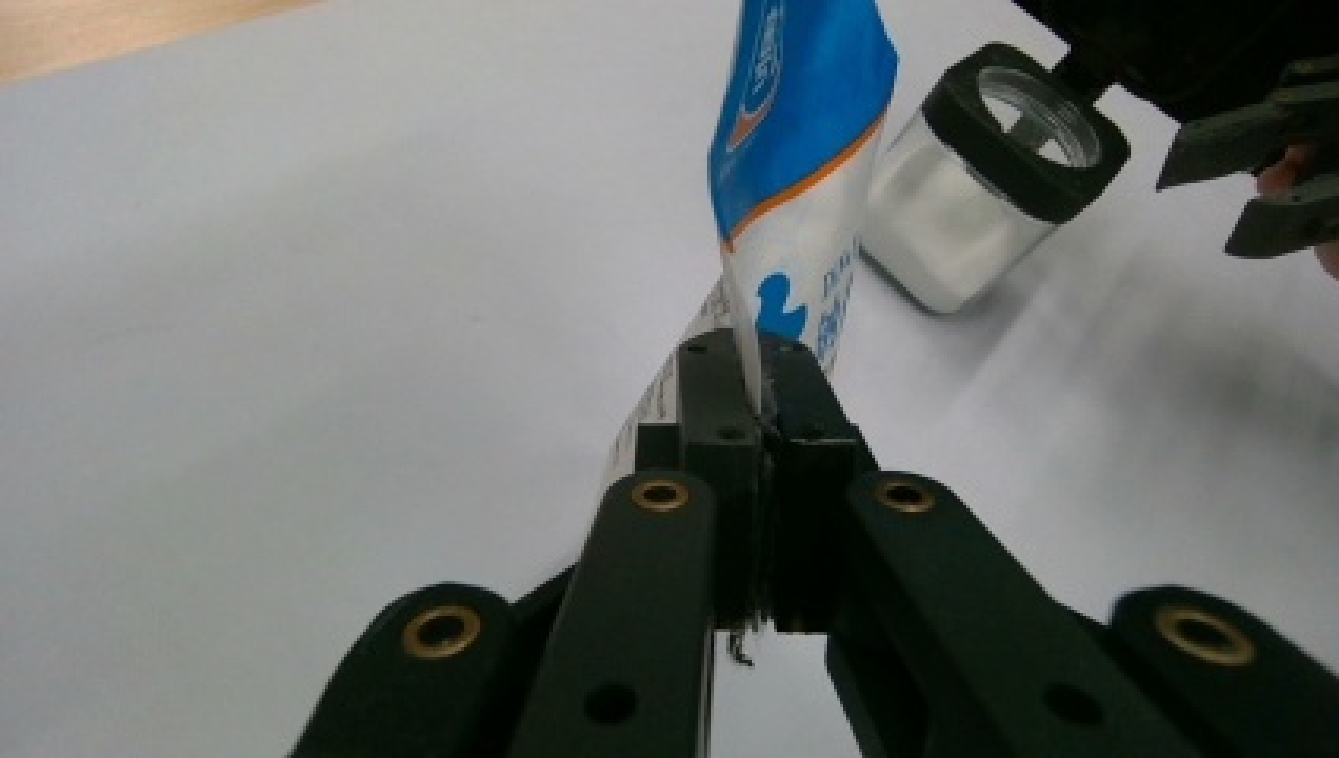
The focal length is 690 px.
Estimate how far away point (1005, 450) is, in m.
0.274
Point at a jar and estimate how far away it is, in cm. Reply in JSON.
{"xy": [990, 175], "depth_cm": 25.2}
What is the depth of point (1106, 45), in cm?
27.7
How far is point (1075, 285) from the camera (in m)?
0.355
